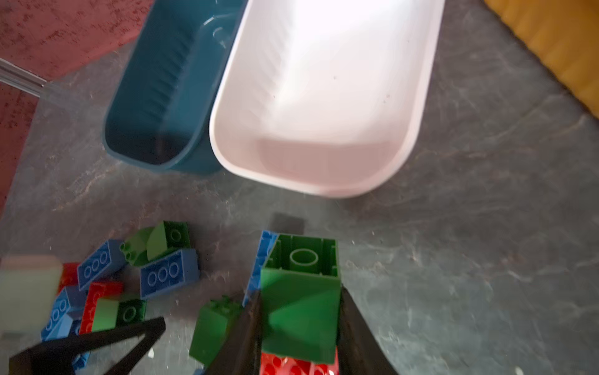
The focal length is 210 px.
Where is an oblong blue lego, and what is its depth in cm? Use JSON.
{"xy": [173, 271], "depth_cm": 22.6}
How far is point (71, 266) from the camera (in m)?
0.29
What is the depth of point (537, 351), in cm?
13.1
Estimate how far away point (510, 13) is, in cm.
16.1
